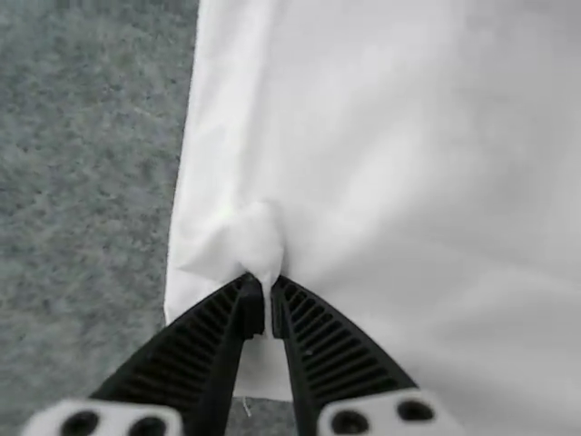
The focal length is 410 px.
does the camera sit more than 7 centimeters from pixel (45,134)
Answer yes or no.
Yes
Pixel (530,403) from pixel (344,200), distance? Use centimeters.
Approximately 8.2 centimeters.
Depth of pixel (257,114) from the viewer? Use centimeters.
Depth: 11.2 centimeters.
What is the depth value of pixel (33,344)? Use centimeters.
Estimated at 13.0 centimeters.
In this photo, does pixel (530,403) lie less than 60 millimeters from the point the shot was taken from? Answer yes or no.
No
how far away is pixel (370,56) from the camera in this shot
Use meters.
The camera is 0.109 meters from pixel (370,56).
